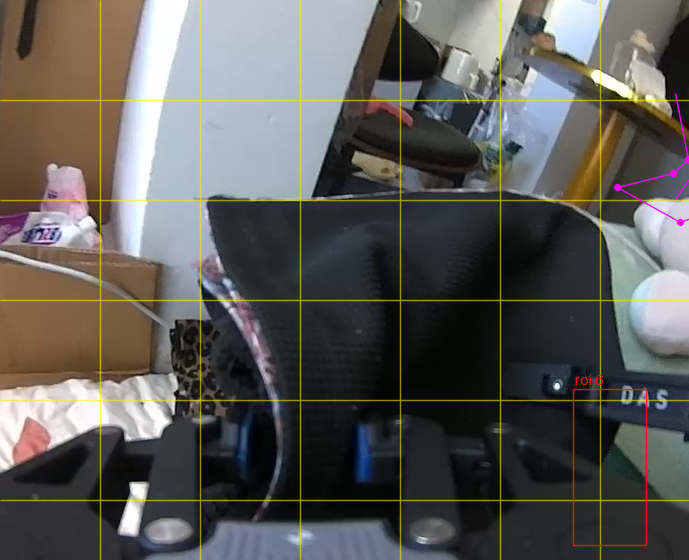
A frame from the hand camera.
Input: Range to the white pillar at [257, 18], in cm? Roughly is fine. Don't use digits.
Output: forty-three centimetres
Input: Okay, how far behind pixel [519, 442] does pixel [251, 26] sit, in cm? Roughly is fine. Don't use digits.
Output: thirty-five centimetres
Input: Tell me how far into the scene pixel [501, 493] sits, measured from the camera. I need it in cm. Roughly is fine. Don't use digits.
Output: seven centimetres
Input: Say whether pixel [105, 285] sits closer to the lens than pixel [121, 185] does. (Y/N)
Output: Y
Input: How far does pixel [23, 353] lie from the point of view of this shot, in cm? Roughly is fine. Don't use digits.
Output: fifty-three centimetres
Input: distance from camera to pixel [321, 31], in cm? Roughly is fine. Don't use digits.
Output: forty-seven centimetres
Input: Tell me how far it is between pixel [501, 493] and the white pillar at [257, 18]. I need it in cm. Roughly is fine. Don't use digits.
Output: fifty centimetres
